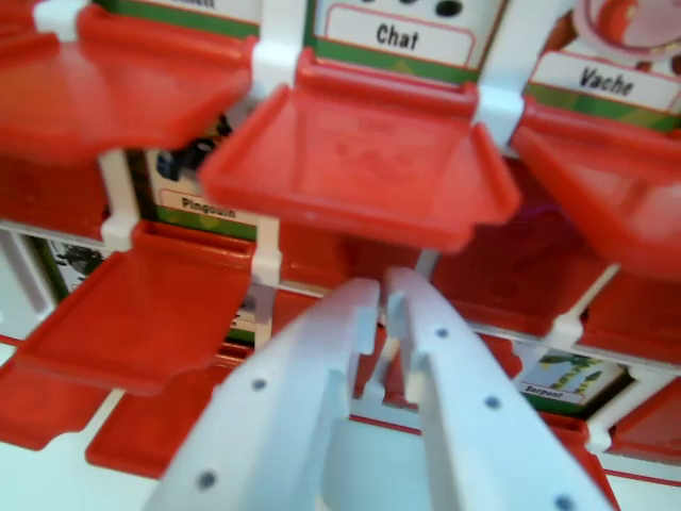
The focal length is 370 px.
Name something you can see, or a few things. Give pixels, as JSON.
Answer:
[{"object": "card", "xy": [204, 202]}]

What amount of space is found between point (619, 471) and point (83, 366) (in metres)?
0.14

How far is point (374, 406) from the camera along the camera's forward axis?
0.10 m

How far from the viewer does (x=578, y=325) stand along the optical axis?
7.5 cm

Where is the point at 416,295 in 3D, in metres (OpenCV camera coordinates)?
(0.013, 0.009, 0.066)

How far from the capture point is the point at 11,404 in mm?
83

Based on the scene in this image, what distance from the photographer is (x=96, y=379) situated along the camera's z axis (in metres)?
0.05

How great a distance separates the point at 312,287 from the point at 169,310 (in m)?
0.03

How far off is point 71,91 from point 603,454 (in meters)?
0.14

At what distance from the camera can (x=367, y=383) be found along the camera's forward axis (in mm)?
101

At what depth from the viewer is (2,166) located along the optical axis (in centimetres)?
7.0

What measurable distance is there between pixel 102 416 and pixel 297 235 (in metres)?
0.10

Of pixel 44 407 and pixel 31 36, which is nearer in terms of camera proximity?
pixel 31 36

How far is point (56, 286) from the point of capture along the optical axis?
103mm

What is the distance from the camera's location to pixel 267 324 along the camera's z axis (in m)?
0.09

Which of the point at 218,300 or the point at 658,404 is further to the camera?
the point at 658,404

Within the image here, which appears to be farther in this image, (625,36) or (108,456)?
(108,456)

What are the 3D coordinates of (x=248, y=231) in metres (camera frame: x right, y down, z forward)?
(-0.021, -0.003, 0.081)
